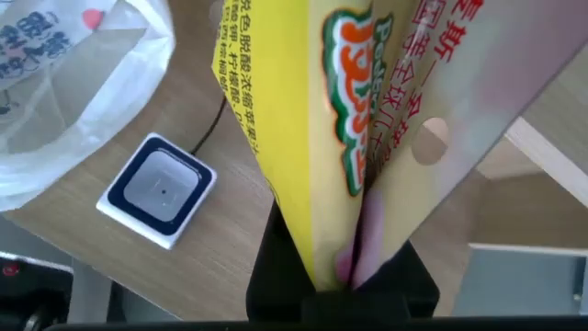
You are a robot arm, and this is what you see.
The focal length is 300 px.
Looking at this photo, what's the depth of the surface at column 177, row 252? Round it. Somewhere near 39 centimetres.
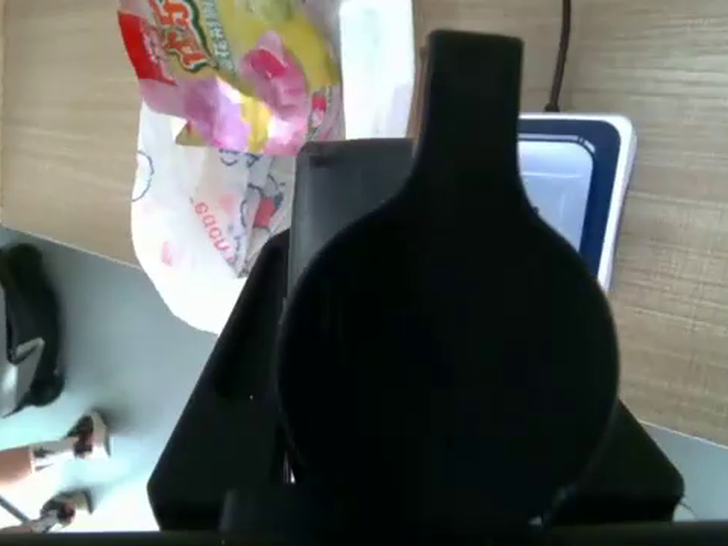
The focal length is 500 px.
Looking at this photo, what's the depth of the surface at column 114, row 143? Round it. Somewhere near 50 centimetres.
